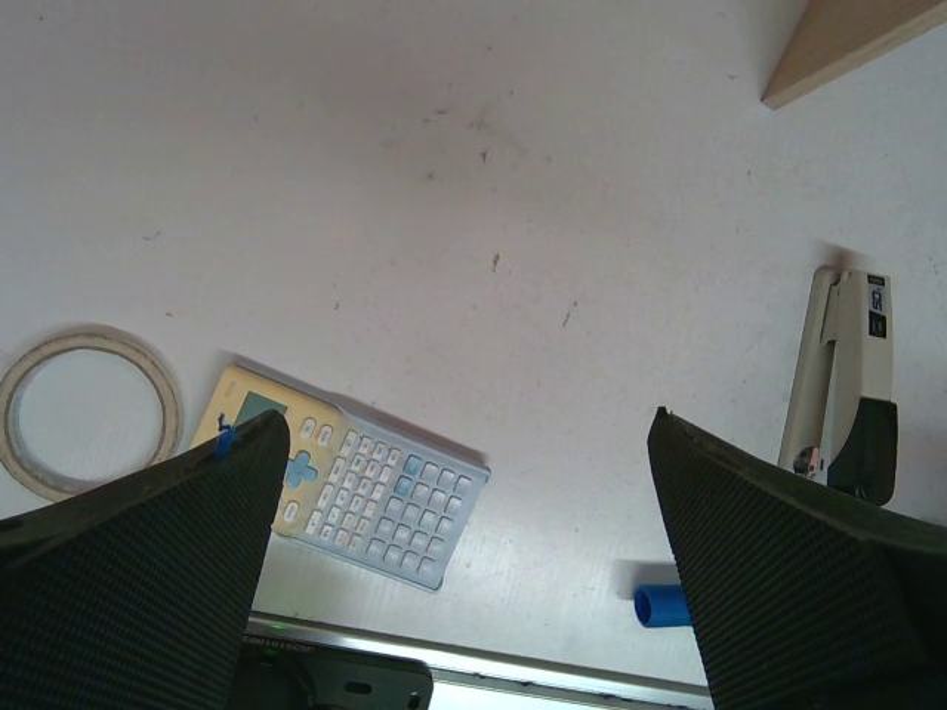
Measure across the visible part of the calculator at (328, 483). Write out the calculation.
Real size ≈ 8.3 cm
Endpoints: (303, 542), (363, 406)
Size in pixels = √((363 - 303)² + (542 - 406)²) = 149 px
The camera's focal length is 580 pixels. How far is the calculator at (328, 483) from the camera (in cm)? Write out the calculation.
Distance = focal length · real size / size in pixels = 580 · 8.3 / 149 = 32.3 cm
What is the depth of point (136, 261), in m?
0.315
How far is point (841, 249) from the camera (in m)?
0.391
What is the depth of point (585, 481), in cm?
36.8
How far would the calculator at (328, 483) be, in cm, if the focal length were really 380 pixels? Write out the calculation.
Distance = focal length · real size / size in pixels = 380 · 8.3 / 149 = 21.2 cm
